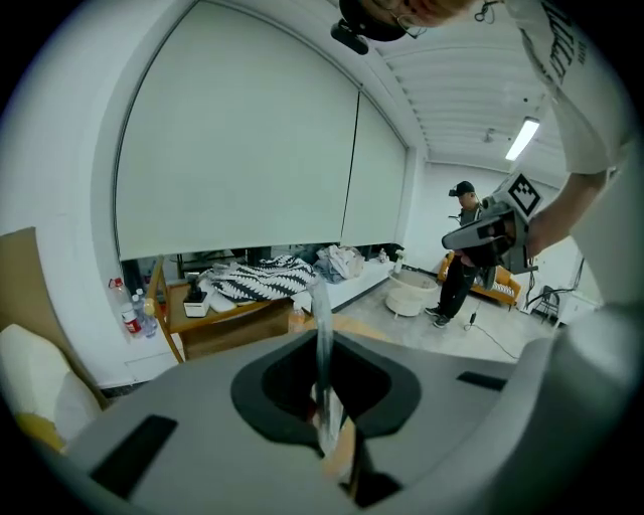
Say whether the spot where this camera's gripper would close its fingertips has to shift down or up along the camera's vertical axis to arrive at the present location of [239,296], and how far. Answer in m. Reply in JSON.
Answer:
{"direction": "down", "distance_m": 0.088}

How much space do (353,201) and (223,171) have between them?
1308 millimetres

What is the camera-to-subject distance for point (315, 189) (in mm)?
1206

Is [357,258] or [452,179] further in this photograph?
[452,179]

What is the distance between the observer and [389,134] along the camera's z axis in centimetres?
185.8

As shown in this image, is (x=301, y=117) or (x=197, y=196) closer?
(x=197, y=196)

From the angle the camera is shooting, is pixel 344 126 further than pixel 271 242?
Yes

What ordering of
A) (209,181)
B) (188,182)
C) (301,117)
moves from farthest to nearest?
(301,117), (209,181), (188,182)

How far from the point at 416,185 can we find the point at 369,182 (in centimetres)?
165.8

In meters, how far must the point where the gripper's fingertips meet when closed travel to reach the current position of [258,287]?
0.481

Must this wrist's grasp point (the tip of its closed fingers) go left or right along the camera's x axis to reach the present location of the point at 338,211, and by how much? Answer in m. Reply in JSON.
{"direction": "right", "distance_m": 0.167}

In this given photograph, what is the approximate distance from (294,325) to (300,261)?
1.055ft

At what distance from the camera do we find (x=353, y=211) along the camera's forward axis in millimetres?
1684

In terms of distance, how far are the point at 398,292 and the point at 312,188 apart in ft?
5.233

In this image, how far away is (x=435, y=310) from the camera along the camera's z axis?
1712 mm

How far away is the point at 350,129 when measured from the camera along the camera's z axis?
1.268 meters

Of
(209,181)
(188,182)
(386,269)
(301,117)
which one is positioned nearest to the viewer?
(188,182)

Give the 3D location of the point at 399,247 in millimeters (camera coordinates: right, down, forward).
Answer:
(1479, -178, 2660)

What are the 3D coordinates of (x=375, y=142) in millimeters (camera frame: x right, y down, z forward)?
(713, -1508, 1640)

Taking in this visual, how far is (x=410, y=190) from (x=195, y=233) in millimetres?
3335

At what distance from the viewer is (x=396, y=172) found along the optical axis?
7.624ft

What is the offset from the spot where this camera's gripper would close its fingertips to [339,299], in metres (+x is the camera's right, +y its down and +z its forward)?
(0.190, 0.399, 1.485)

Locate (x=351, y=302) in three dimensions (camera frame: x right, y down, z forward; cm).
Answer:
(38.9, 57.6, 187.6)

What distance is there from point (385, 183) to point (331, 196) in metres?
1.297

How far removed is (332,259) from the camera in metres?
1.522

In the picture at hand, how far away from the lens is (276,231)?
1.069 meters

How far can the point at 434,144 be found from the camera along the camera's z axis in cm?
240.1
